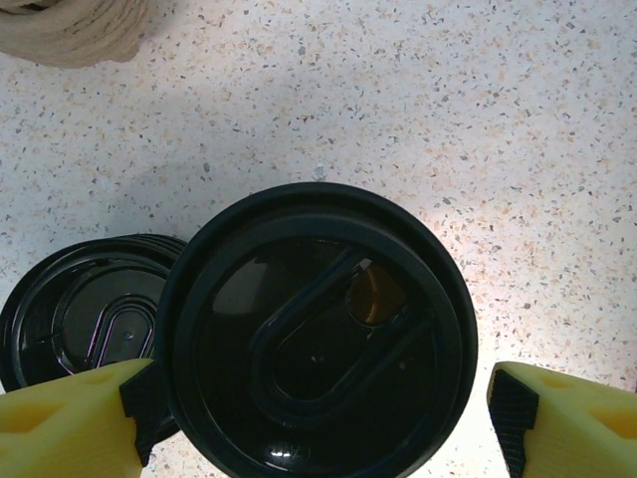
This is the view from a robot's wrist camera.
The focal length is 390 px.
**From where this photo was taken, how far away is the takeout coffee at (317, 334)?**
That's 0.100 meters.

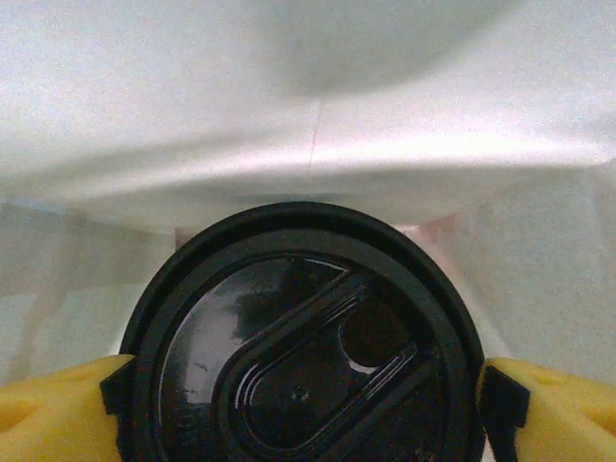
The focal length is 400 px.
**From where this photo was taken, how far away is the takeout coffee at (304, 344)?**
That's 0.106 meters.

